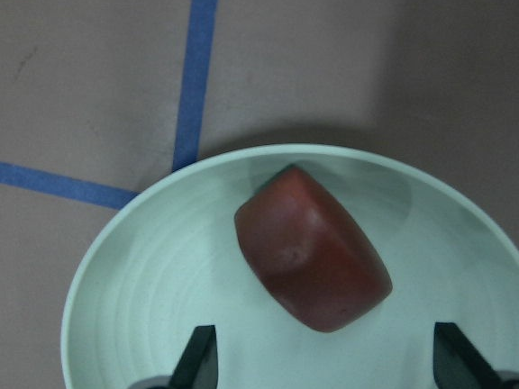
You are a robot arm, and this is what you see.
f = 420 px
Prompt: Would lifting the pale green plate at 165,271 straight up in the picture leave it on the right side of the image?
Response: no

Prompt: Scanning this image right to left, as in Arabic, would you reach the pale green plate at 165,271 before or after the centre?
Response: after

